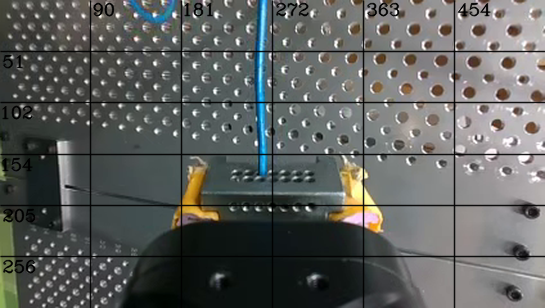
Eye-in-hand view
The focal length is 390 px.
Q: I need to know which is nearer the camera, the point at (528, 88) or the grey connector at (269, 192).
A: grey connector at (269, 192)
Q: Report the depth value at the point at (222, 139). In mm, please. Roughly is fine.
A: 332
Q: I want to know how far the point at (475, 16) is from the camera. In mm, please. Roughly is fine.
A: 251
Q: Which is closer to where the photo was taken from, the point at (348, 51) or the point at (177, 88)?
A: point at (348, 51)
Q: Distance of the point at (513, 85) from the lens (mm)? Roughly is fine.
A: 249
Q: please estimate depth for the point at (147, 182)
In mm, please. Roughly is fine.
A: 369
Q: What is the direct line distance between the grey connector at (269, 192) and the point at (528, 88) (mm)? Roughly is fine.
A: 218
